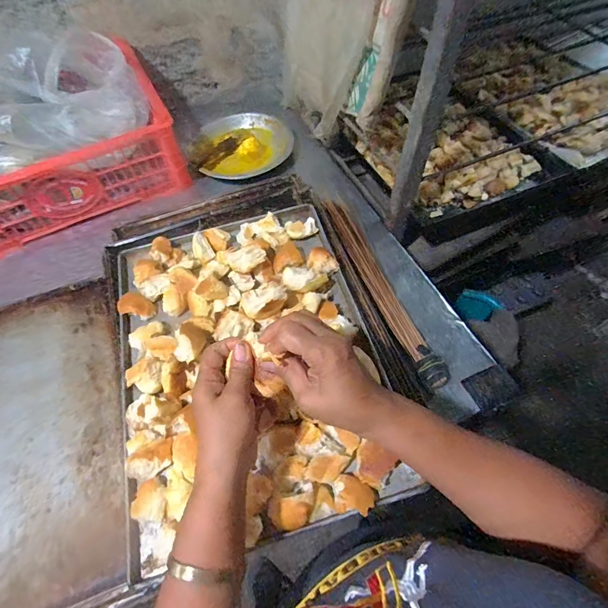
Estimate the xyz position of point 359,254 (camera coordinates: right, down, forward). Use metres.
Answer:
(0.090, -0.081, 0.602)

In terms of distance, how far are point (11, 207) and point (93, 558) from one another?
54.0 centimetres

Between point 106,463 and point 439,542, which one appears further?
point 106,463

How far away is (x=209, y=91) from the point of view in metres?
0.905

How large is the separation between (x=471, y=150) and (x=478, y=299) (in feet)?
1.222

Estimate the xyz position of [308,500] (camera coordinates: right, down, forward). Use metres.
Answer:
(0.005, 0.198, 0.371)

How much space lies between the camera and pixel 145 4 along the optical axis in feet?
2.410

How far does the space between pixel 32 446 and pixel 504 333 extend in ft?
3.196

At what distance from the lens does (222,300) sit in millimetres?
516

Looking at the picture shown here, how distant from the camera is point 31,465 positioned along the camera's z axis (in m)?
0.479

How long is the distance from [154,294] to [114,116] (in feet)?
1.234

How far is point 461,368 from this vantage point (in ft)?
1.743

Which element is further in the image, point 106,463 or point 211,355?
point 106,463

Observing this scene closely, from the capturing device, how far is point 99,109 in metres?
0.658

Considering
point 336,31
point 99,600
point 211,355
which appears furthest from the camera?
point 336,31

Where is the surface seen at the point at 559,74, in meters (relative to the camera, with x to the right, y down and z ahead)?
(0.616, -0.553, 0.889)

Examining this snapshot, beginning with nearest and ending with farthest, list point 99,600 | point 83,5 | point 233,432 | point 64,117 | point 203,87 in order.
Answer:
1. point 233,432
2. point 99,600
3. point 64,117
4. point 83,5
5. point 203,87

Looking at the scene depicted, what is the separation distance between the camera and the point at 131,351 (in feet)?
1.656

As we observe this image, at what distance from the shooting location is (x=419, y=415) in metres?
0.336

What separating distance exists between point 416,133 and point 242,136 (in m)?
0.409

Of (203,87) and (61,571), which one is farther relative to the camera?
(203,87)

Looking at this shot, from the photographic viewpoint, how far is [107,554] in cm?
42.8

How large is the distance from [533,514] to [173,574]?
0.287 m
